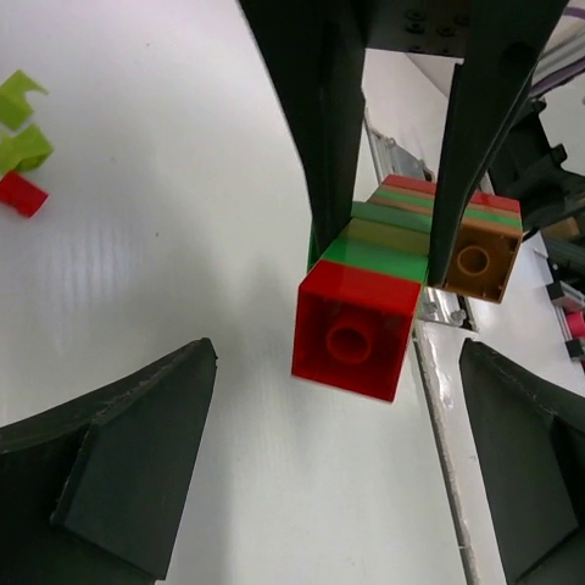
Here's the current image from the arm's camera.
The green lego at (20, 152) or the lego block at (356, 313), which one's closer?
the lego block
